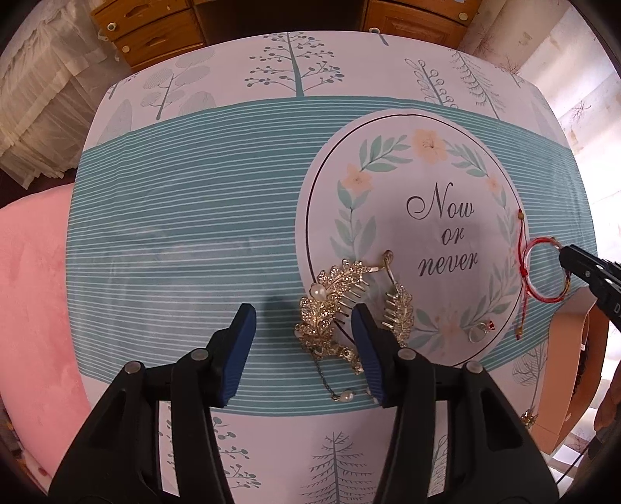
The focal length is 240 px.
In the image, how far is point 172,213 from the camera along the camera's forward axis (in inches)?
5.96

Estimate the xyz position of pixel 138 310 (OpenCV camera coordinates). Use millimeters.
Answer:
(-123, 50, 140)

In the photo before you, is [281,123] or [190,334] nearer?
[190,334]

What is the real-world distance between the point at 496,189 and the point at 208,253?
23.3cm

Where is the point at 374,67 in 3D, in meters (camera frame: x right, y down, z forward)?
(0.066, -0.165, 0.172)

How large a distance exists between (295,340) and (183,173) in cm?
14.1

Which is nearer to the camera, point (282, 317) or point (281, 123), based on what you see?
point (282, 317)

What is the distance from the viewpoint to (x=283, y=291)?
14.2 centimetres

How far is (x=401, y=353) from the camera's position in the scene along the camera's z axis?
75 millimetres

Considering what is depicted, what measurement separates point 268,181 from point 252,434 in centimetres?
17.9

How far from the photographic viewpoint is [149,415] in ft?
0.16

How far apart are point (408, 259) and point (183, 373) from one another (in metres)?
0.14

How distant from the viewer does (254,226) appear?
0.15m

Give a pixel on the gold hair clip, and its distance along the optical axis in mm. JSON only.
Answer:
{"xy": [338, 306], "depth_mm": 132}

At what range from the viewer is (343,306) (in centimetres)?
13.9

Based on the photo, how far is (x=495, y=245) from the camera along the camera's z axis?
0.14 metres

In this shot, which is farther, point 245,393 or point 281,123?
point 281,123

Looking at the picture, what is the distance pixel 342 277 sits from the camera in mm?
133
